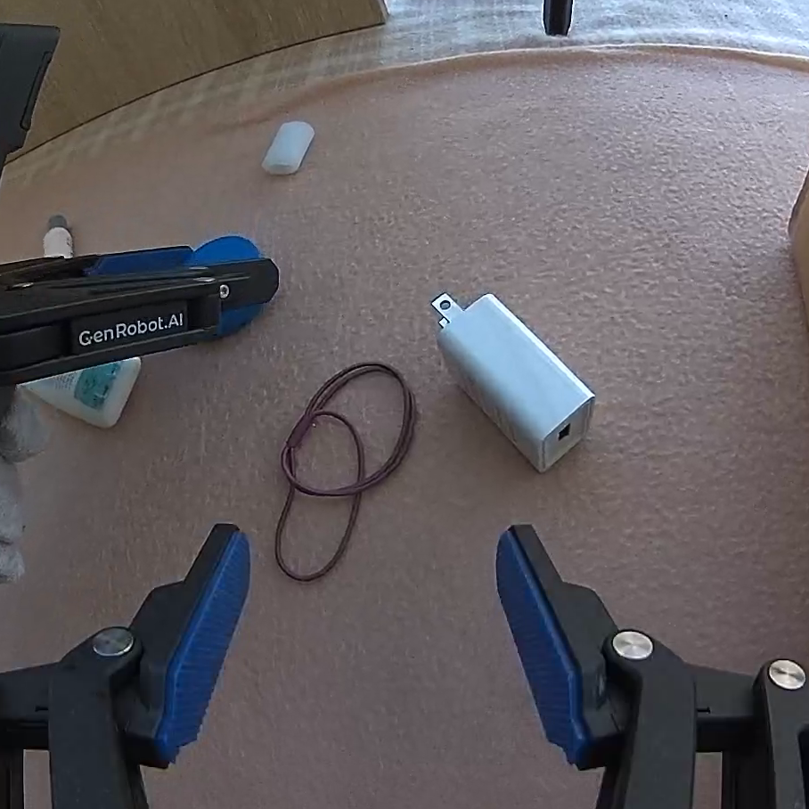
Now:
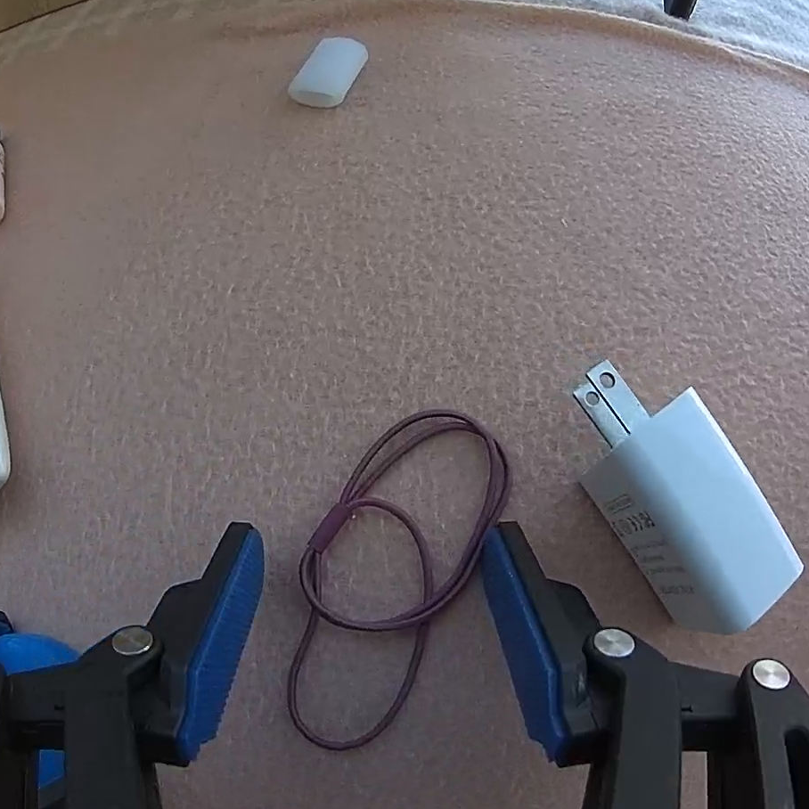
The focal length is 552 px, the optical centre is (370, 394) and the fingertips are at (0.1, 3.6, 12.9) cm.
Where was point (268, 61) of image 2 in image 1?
[251, 145]
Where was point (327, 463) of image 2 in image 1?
[297, 396]
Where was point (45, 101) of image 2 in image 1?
[95, 195]
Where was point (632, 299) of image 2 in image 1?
[494, 259]
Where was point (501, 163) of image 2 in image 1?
[403, 188]
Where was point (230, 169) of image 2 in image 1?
[229, 227]
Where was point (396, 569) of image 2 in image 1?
[340, 453]
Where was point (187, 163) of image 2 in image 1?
[201, 228]
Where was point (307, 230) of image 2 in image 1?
[280, 257]
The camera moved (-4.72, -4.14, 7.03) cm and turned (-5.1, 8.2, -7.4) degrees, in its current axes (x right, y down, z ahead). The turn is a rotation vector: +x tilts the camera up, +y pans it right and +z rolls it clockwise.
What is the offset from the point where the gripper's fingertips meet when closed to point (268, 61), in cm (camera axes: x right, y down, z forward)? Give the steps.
Match in image 1: (251, 145)
Lens distortion: large, but it mostly cancels out here
Without the rotation = (251, 145) rotated by (5.1, -8.2, 7.4) degrees = (197, 52)
Disparity in x = 197 − 268 = -71 px
Pixels from centre = 197 − 370 = -173 px
Depth = (focal length × move right − pixels from centre × move ahead) / disparity = (552 × (-4.72) − (-173) × 7.03) / (-71) = (-2605.44 − (-1216.19)) / (-71) = -1389.25 / (-71) = 19.6 cm
Right of the camera ≈ -4.2 cm
Down from the camera ≈ -13.8 cm
From the fingertips = (right, down, depth) − fingertips = (-4.2, -13.8, 19.6) − (0.1, 3.6, 12.9) = (-4.3, -17.4, 6.7) cm
Is that point where the fingertips would close? no
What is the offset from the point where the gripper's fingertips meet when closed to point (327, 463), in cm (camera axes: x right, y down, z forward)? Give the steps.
Match in image 1: (297, 396)
Lens distortion: small
Without the rotation = (297, 396) rotated by (5.1, -8.2, 7.4) degrees = (218, 331)
Disparity in y = 331 − 463 = -132 px
Pixels from centre = 331 − 394 = -63 px
Depth = (focal length × move down − pixels from centre × move ahead) / disparity = (552 × (-4.14) − (-63) × 7.03) / (-132) = (-2285.28 − (-442.89)) / (-132) = -1842.39 / (-132) = 14.0 cm
Right of the camera = (x − centre x) × depth / focal length = (327 − 370) × 14.0 / 552 = -1.1 cm
Down from the camera = (y − centre y) × depth / focal length = (463 − 394) × 14.0 / 552 = 1.8 cm
From the fingertips = (right, down, depth) − fingertips = (-1.1, 1.8, 14.0) − (0.1, 3.6, 12.9) = (-1.2, -1.8, 1.1) cm
Is that point where the fingertips would close? no
